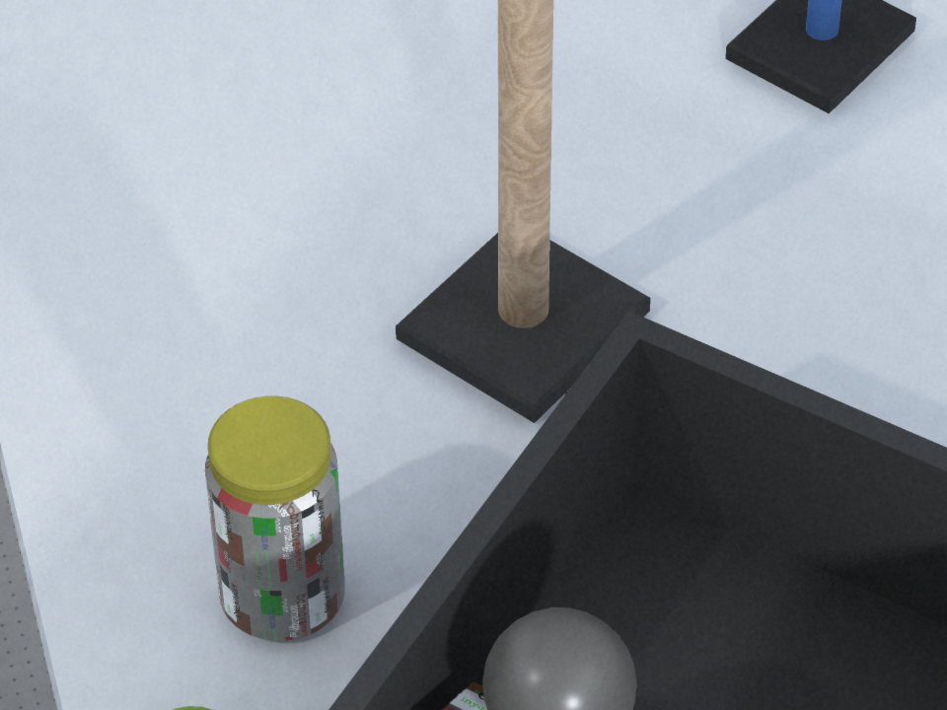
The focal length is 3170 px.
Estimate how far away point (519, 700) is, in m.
1.444
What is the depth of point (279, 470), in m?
1.528
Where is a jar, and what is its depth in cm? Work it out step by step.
Pixel: (275, 518)
Opposite edges: (211, 524), (339, 511)
Apparent size = sqrt((339 - 211)**2 + (524 - 511)**2) = 129 px
Real size ~ 6.4 cm
Distance = focal length * real size / apparent size = 3170 * 6.4 / 129 = 157.3 cm
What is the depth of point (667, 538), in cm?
165.5
